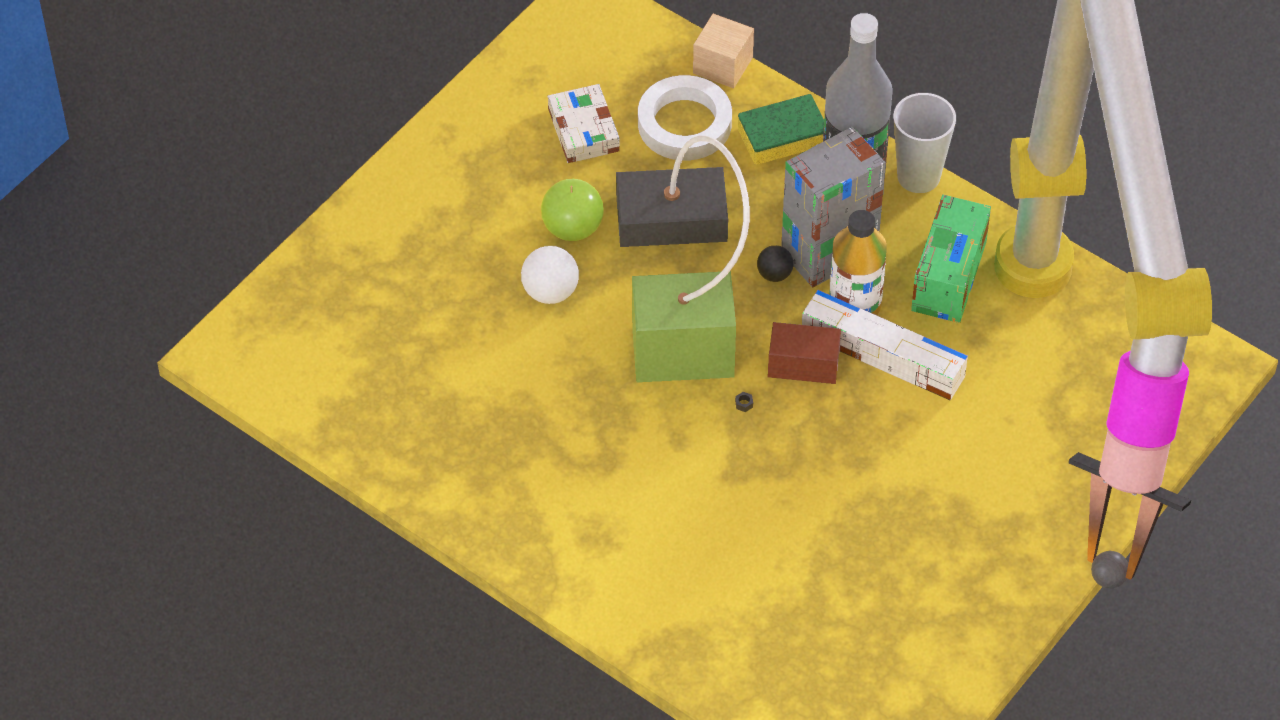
> Determine the distance from the block at (x=804, y=353) to the ball at (x=1109, y=569). (in centimeters) Return JSON.
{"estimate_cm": 49}
> Is the camera closer to the spot at (x=744, y=41) than to the ball at (x=1109, y=569)? Return JSON.
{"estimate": false}
> The block at (x=804, y=353) — depth (centimeters)? Return JSON.
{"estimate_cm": 393}
> Along the viewing direction, how far away is the spot at (x=1025, y=112) (centimeters)? Return JSON.
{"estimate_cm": 522}
> Depth of the box at (x=889, y=346) from the viewer (centimeters)? Return JSON.
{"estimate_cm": 394}
